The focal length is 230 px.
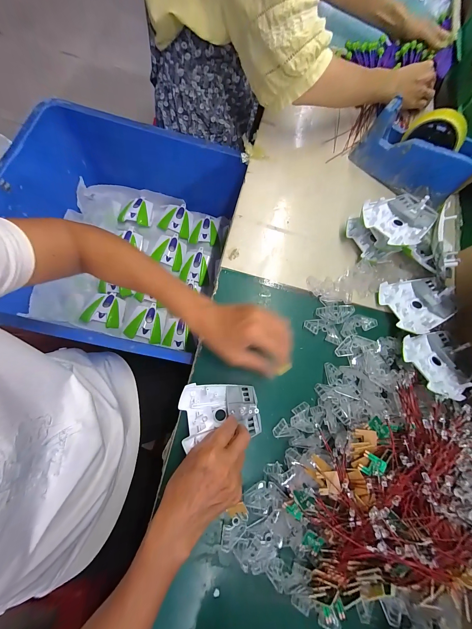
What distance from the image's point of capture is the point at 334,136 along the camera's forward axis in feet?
1.604

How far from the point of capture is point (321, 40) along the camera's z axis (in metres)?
0.337

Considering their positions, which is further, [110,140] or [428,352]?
[110,140]

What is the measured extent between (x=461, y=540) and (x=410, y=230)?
0.409 meters

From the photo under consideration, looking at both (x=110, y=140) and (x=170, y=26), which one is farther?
(x=110, y=140)

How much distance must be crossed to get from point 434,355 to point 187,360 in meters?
0.408

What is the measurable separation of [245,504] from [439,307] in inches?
16.94

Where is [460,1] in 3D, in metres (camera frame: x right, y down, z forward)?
(0.572, -0.797, 0.578)

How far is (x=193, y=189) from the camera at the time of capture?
65.2cm

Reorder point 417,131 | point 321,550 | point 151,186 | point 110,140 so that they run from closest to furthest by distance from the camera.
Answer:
point 321,550 < point 417,131 < point 110,140 < point 151,186

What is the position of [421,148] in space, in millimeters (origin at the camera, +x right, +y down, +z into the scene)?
(319, -286, 390)

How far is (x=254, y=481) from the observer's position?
323 millimetres

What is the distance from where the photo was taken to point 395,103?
40.0cm

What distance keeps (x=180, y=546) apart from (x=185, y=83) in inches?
30.87

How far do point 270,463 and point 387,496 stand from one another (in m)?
0.142

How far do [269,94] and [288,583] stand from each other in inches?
29.33

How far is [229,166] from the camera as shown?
55.3 centimetres

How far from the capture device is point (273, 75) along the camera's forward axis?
0.378m

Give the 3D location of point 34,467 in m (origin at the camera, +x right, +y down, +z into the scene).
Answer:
(-0.241, 0.184, 0.273)

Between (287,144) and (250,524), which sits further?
(287,144)

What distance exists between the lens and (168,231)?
26.16 inches

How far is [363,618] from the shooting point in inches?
11.37

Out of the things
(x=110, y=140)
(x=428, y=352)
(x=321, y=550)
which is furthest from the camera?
(x=110, y=140)
